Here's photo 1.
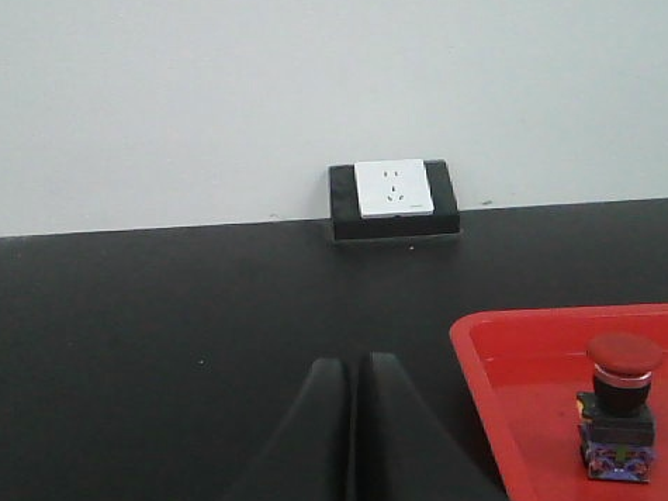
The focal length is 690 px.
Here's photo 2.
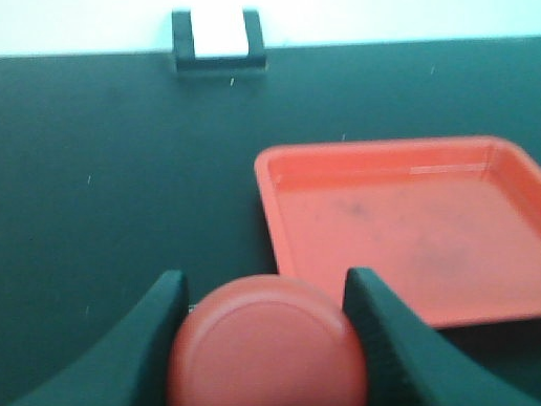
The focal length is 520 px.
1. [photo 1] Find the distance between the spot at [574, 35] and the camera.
about 82.0 cm
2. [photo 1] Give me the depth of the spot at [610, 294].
about 62.7 cm
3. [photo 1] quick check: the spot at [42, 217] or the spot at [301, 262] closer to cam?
the spot at [301, 262]
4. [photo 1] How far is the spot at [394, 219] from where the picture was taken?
about 79.3 cm
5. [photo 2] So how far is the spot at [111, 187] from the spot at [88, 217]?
about 5.4 cm
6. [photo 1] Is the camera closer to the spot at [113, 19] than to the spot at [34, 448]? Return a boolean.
false
